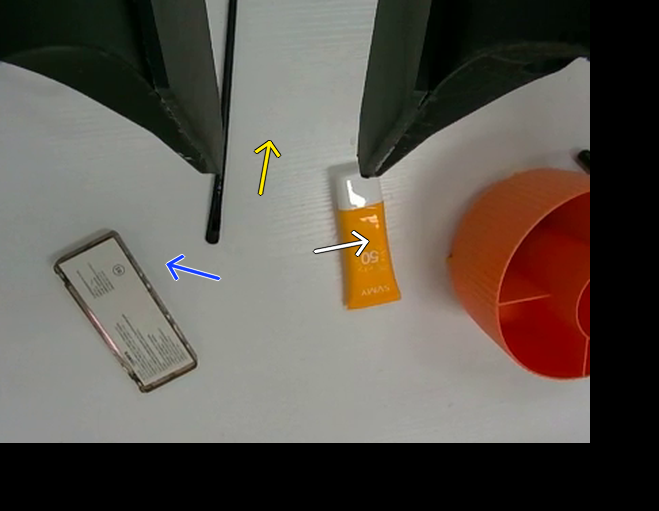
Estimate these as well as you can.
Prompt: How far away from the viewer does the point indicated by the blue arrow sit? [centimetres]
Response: 41.1 cm.

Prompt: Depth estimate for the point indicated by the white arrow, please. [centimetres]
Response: 41.5 cm.

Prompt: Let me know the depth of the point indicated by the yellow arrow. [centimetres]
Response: 39.8 cm.

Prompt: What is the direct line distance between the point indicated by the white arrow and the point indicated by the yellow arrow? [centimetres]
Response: 10.7 cm.

